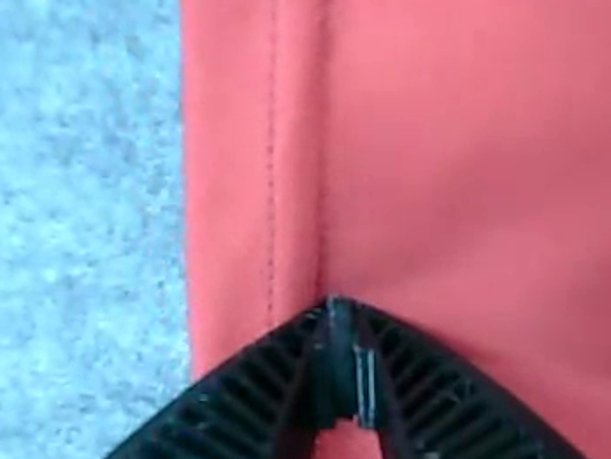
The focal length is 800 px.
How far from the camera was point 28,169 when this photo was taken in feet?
0.47

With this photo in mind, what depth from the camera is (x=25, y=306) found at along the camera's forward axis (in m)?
0.15

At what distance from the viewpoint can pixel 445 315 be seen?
5.24 inches

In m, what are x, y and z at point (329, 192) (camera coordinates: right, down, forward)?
(0.004, -0.006, 0.133)

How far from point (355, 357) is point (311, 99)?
4.1cm

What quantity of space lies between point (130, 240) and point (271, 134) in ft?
0.11

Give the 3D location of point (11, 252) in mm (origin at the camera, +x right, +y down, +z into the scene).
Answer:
(-52, 4, 149)

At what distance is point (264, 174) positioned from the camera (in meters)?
0.13

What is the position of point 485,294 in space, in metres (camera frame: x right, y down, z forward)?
(0.030, 0.011, 0.131)

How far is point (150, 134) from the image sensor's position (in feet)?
0.46

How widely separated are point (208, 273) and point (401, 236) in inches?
1.36

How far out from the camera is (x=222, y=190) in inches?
5.34

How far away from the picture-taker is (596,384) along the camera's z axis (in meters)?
0.13

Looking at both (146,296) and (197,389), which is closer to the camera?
(197,389)

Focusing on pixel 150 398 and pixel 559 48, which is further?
pixel 150 398

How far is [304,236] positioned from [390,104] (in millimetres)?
26

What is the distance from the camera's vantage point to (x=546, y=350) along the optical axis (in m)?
0.13

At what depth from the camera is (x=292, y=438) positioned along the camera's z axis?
109 millimetres

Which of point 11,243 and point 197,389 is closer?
point 197,389

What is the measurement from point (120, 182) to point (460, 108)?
0.199 ft

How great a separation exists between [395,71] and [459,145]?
1.6 centimetres
